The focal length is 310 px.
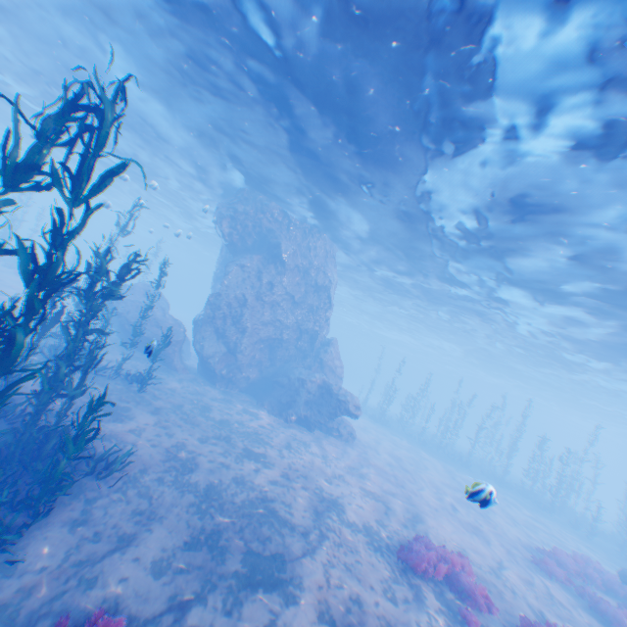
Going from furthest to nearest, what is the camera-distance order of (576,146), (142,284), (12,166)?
(142,284) > (576,146) > (12,166)

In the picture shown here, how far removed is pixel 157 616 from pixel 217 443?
6.34 meters

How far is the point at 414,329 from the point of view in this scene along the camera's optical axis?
1761 inches

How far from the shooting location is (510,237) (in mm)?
14078

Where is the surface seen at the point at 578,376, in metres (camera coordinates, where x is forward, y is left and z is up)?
(31.44, -26.57, -6.34)

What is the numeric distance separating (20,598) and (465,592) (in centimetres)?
1026

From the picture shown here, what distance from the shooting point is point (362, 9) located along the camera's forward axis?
7.73m

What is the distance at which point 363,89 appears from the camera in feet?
32.6

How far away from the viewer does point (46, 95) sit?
2114cm

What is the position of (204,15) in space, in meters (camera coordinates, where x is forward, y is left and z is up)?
(9.84, 3.43, 9.36)

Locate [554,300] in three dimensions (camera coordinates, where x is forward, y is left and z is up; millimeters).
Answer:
(18047, -13845, 761)

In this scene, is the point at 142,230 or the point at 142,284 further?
the point at 142,230

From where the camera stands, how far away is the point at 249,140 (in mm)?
15680

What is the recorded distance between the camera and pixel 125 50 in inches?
516

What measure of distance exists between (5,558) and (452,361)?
63097 mm

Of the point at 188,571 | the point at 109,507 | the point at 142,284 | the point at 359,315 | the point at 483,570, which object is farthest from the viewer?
the point at 359,315

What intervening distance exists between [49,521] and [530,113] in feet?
49.2

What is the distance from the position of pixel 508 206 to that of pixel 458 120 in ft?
14.7

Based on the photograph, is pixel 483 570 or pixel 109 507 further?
pixel 483 570

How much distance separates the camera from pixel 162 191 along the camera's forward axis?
3191 cm

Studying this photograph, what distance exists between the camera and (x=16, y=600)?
16.8 ft

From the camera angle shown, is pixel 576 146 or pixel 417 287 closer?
pixel 576 146

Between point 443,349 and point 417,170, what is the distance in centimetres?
4284
